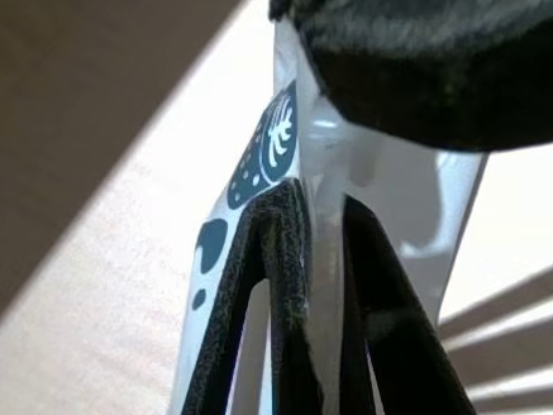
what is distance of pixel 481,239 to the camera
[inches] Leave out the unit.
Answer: 9.4
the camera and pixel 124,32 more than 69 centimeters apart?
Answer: No.
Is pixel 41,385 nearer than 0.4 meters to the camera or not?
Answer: Yes.
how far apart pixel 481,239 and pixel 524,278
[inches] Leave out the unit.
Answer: 0.6
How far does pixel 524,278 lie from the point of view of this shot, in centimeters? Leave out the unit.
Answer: 23.3
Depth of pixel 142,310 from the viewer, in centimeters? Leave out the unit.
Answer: 24.7
